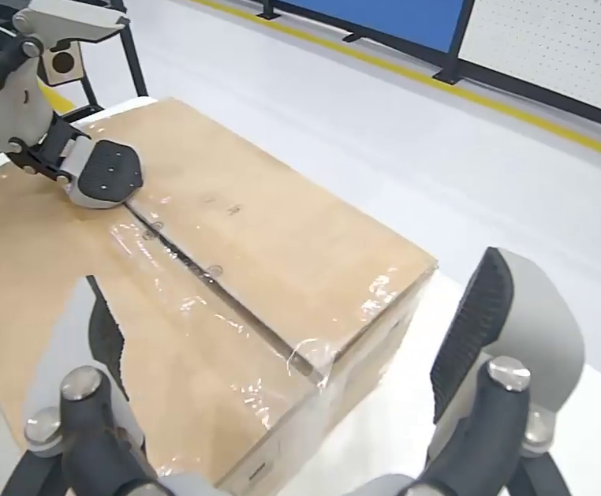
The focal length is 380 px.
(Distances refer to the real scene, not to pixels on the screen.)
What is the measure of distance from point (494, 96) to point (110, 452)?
2407mm

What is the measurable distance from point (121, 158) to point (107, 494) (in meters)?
0.261

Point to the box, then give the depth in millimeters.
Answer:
(253,262), 238 millimeters

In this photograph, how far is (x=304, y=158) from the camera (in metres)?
1.625

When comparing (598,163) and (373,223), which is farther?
(598,163)

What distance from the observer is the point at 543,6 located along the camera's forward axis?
1719 mm

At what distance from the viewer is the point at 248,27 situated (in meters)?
2.599

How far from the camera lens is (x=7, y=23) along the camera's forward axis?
203mm

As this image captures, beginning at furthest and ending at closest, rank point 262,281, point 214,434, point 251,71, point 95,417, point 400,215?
point 251,71
point 400,215
point 262,281
point 214,434
point 95,417

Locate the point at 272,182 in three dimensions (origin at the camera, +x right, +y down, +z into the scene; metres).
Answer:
(-0.022, -0.046, 0.290)

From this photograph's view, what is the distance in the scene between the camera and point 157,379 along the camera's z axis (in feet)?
0.629

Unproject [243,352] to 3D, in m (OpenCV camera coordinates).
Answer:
(-0.030, 0.057, 0.201)

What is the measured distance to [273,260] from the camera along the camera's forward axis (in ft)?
0.783

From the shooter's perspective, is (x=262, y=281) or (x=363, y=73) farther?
(x=363, y=73)

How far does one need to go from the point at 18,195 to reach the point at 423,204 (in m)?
1.356

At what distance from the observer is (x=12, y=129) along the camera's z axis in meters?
0.235

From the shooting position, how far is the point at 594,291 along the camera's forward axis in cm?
119.2

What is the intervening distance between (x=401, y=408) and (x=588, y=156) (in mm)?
1913
